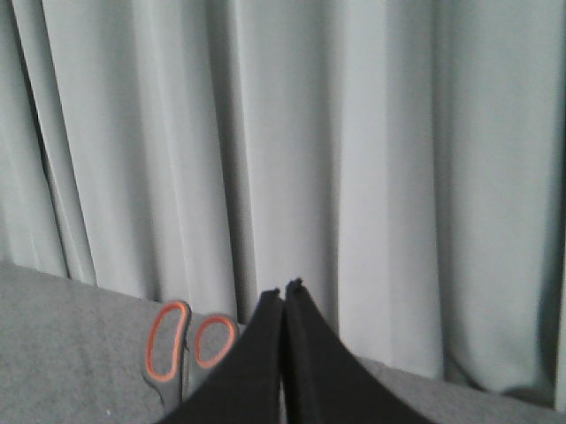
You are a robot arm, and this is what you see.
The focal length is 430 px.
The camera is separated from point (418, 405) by 46.8 cm.
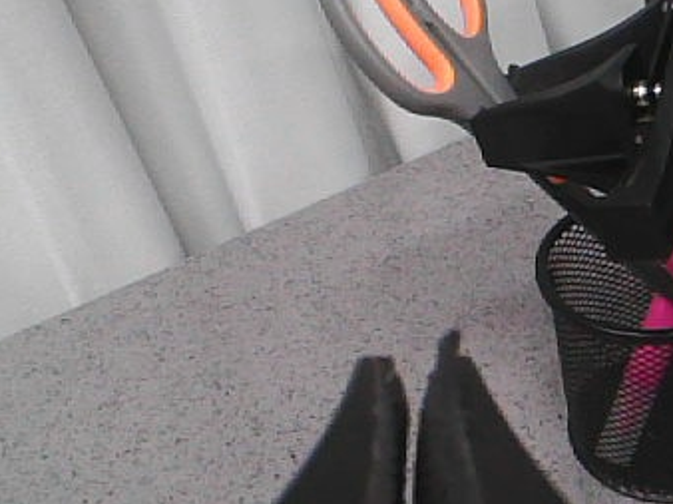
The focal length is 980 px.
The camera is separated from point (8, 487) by 49.4 cm.
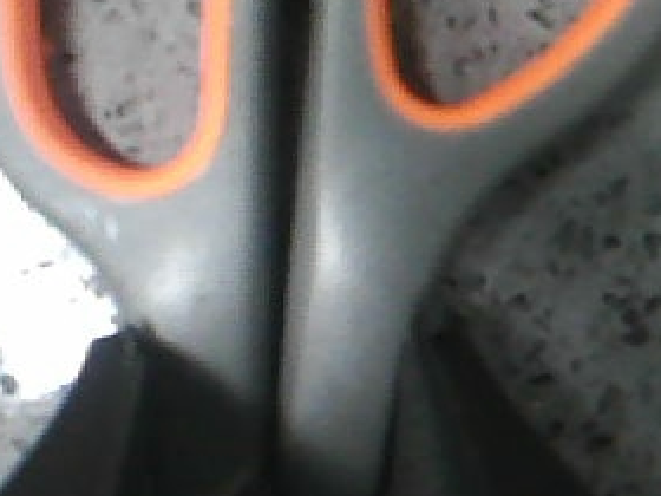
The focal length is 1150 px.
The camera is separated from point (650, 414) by 13.0 cm.
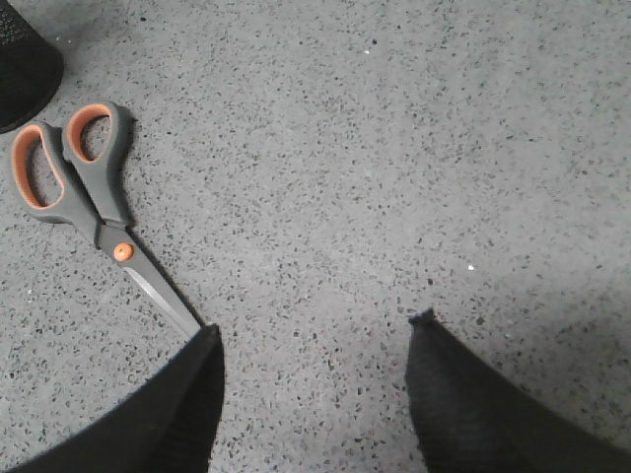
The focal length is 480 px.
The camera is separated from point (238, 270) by 24.9 cm.
